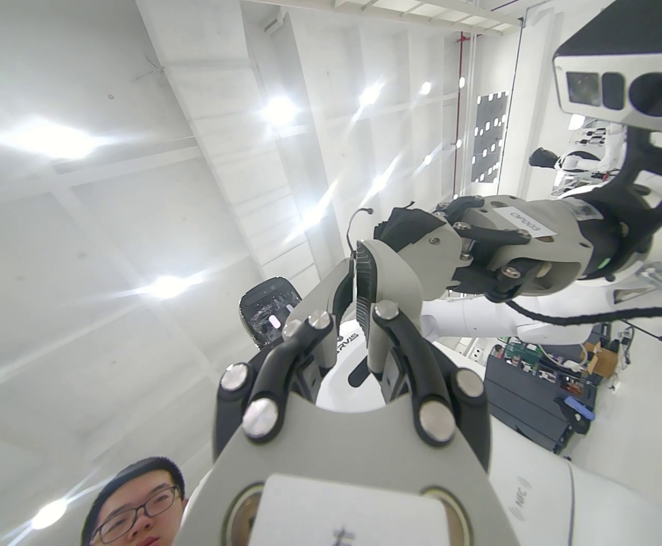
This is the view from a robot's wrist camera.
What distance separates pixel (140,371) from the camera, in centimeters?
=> 232.5
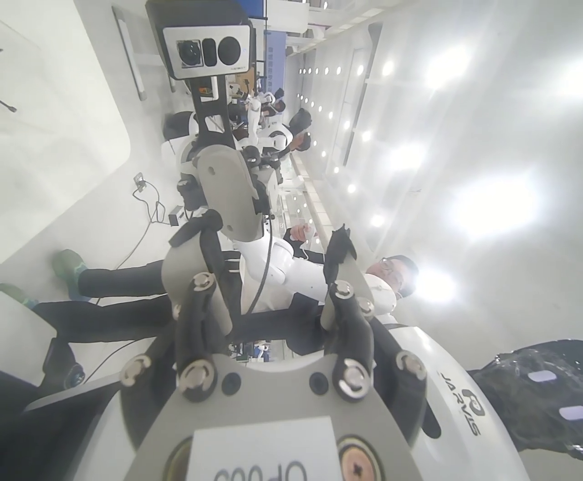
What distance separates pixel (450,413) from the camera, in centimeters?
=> 28.3
